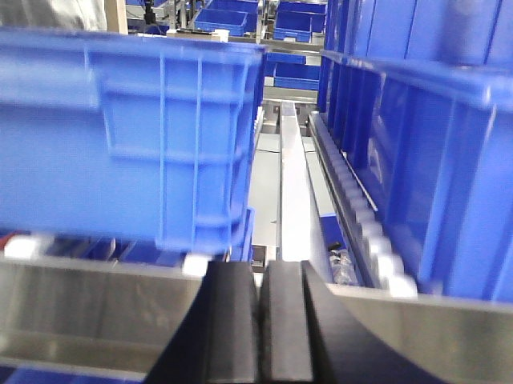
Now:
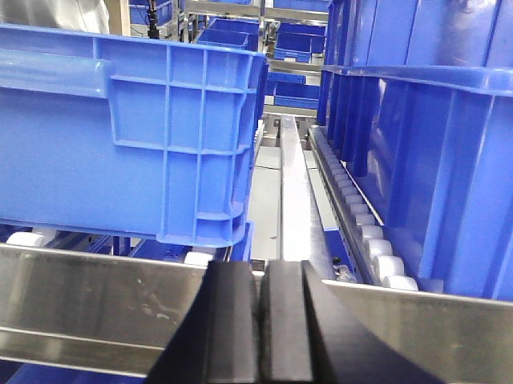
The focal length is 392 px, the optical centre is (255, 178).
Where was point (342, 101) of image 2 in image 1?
[342, 89]
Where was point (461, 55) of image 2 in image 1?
[464, 42]
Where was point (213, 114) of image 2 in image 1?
[209, 120]
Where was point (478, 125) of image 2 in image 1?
[478, 131]
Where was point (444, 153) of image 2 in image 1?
[444, 157]
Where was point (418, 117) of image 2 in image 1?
[419, 116]
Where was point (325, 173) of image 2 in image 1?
[324, 163]
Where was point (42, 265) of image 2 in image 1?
[41, 274]
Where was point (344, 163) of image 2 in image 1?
[344, 153]
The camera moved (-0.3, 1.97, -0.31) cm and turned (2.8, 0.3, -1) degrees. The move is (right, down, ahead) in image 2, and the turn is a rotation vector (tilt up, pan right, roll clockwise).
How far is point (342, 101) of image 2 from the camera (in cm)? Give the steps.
Same point in image 1: (342, 89)
Lens distortion: small
Corrected for the turn = (342, 89) rotated by (-2.8, -0.3, 1) degrees = (340, 111)
Parallax in y = 111 − 101 = 10 px
Pixels from centre = 111 − 178 = -67 px
Depth = (focal length × move down − pixels from centre × move ahead) ÷ parallax = (392 × 1.97 − (-67) × (-0.31)) ÷ 10 = (772.24 − 20.77) ÷ 10 = 751.47 ÷ 10 = 75.1 cm
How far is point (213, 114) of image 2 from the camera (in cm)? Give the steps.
Same point in image 1: (209, 120)
Lens distortion: small
Corrected for the turn = (209, 120) rotated by (-2.8, -0.3, 1) degrees = (208, 139)
Parallax in y = 139 − 114 = 25 px
Pixels from centre = 139 − 178 = -39 px
Depth = (focal length × move down − pixels from centre × move ahead) ÷ parallax = (392 × 1.97 − (-39) × (-0.31)) ÷ 25 = (772.24 − 12.09) ÷ 25 = 760.15 ÷ 25 = 30.4 cm
